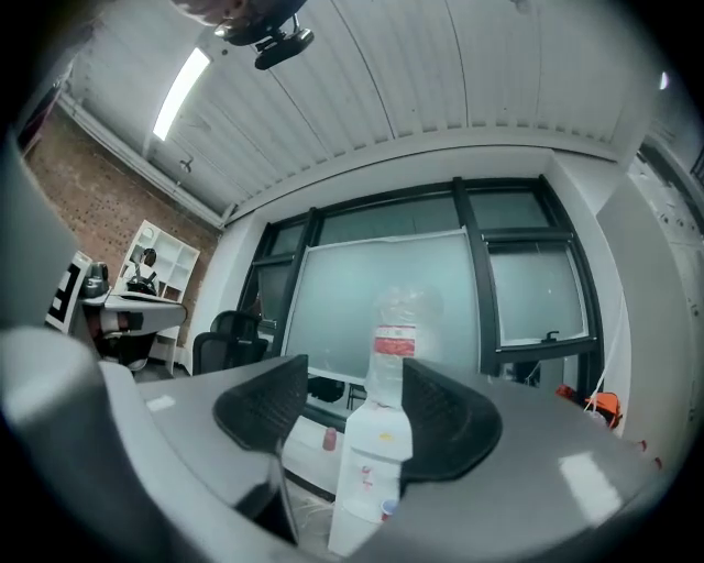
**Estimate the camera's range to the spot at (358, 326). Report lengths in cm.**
127

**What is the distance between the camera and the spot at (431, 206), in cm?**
150

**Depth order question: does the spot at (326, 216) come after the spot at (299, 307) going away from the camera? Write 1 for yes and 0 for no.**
1

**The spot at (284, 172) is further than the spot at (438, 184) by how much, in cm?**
37

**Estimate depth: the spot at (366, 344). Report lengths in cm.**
119

